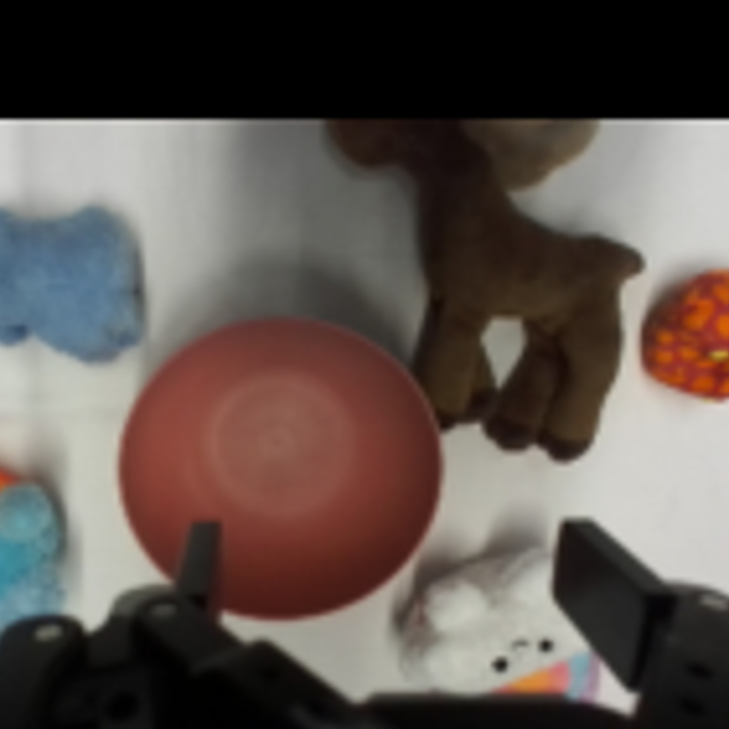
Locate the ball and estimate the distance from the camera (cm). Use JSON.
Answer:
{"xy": [716, 333], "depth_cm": 36.0}

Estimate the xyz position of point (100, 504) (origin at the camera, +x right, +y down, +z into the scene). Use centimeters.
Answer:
(-17.1, 9.0, 38.0)

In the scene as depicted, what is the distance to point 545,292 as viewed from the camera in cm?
33.9

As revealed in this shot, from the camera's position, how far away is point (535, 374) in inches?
15.10

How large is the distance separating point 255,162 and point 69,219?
4.13 inches

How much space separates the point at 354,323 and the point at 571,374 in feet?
0.41

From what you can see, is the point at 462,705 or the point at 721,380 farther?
the point at 721,380

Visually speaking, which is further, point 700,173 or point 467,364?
point 700,173

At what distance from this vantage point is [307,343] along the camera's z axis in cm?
35.4

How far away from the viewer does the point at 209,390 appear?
366mm

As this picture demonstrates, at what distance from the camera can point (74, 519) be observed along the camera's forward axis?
1.247ft

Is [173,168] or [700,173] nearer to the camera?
[173,168]

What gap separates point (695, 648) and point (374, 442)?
29.9 centimetres

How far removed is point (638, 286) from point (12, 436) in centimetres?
38.8

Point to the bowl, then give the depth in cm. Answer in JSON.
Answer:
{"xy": [281, 467], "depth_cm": 38.9}

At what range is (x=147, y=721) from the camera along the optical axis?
92 millimetres

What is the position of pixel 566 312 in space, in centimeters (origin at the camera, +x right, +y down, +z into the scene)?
(10.3, -2.5, 34.8)

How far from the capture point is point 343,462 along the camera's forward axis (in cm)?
39.5

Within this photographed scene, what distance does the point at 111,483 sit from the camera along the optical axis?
37.9 cm
